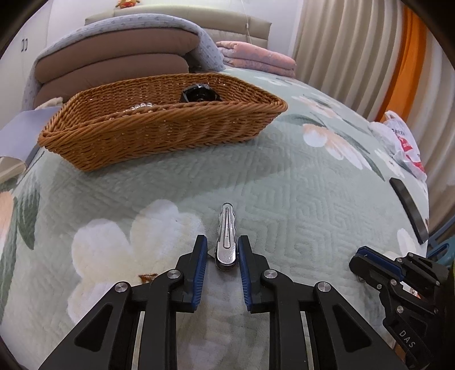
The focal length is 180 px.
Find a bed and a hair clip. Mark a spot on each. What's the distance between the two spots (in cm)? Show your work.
Bed: at (284, 176), depth ≈ 18.9 cm
Hair clip: at (226, 236), depth ≈ 12.2 cm
Difference in the image plane ≈ 8.3 cm
Depth difference = 18.9 − 12.2 = 6.7 cm
Total distance = √(difference in the image plane² + depth difference²) = √(8.3² + 6.7²) = 10.7 cm
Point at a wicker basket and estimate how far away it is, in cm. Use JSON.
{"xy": [159, 134], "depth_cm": 15.8}
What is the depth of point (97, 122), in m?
0.104
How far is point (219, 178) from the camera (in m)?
0.171
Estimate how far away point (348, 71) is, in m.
1.071
